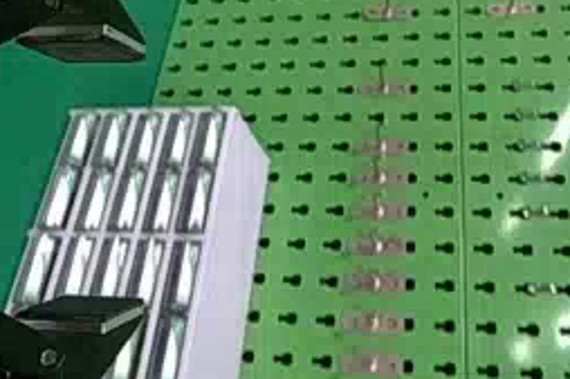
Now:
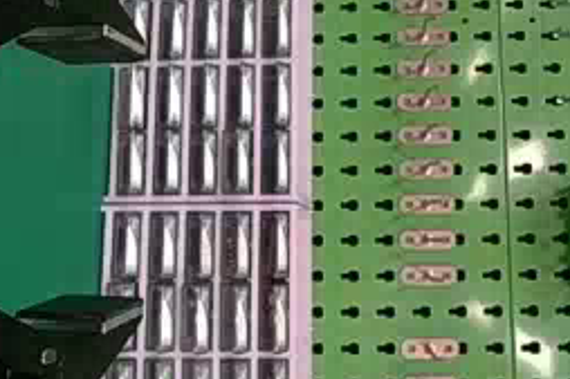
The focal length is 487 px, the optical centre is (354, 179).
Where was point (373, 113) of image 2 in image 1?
[317, 292]
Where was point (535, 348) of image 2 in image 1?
out of view
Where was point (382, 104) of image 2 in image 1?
[328, 283]
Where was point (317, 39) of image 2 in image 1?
[268, 208]
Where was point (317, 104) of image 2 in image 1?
[258, 279]
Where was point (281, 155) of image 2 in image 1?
[172, 347]
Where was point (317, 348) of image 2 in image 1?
out of view
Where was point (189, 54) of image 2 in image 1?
[105, 225]
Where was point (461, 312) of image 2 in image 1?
out of view
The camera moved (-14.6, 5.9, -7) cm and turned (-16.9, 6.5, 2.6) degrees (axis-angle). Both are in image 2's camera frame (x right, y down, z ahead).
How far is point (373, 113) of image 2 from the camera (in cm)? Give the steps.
Same point in image 1: (317, 292)
Lens distortion: small
Corrected for the turn = (317, 292) rotated by (16.9, -6.5, -2.6) degrees = (264, 150)
Parallax in x = 264 - 373 = -109 px
Pixels from centre = 264 - 354 = -90 px
Depth = (focal length * move right - pixels from centre * move ahead) / parallax = (487 * (-14.6) - (-90) * (-7)) / (-109) = (-7110.2 - 630) / (-109) = -7740.2 / (-109) = 71.0 cm
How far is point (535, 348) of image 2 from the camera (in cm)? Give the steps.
Same point in image 1: out of view, so can't triangulate
Estimated depth: about 67.3 cm
